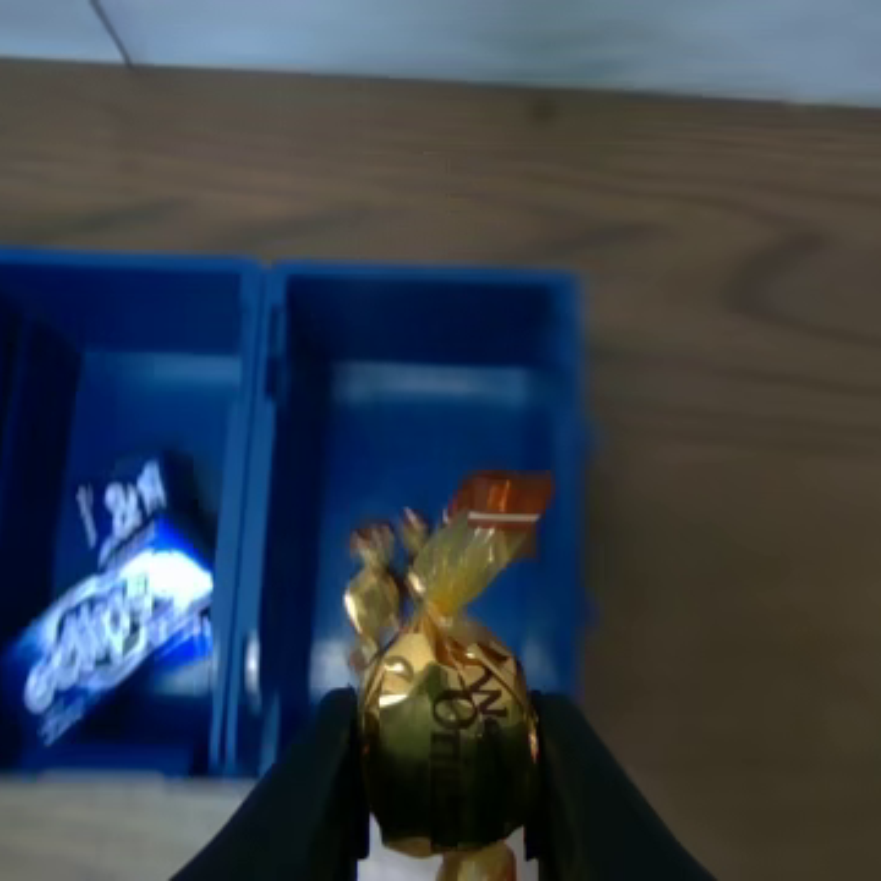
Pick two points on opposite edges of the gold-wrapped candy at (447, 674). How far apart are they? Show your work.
Actual size ≈ 1.7 cm
Edges: (367, 670), (525, 678)
Size in the image = √((525 − 367)² + (678 − 670)²) = 158 px
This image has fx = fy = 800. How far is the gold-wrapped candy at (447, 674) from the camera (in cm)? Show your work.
Distance from the camera = focal length × actual size / size in the image = 800 × 1.7 / 158 = 8.6 cm
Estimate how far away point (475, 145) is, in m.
0.355
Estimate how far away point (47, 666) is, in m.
0.258
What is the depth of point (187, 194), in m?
0.346
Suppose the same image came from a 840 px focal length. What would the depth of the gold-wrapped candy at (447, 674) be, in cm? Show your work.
Distance from the camera = focal length × actual size / size in the image = 840 × 1.7 / 158 = 9.0 cm
